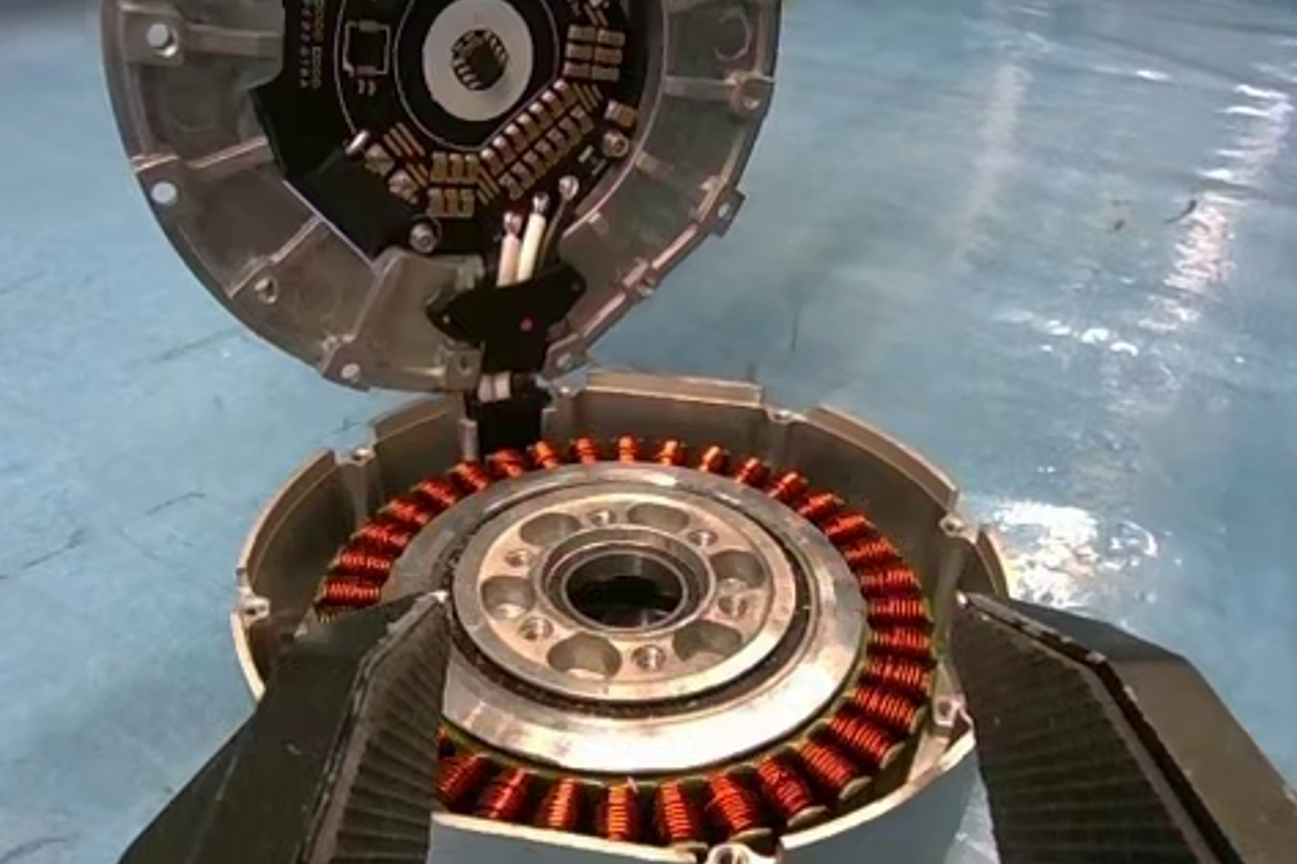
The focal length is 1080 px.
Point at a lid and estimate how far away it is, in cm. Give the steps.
Position in the image: (377, 75)
Edges: (122, 133), (755, 133)
Span in the image = 755 - 122 = 633 px
Physical span: about 8.7 cm
Distance from the camera = focal length * physical span / span in the image = 1080 * 8.7 / 633 = 14.8 cm
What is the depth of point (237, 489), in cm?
20.1
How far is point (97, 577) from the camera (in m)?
0.180
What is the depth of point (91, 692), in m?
0.158
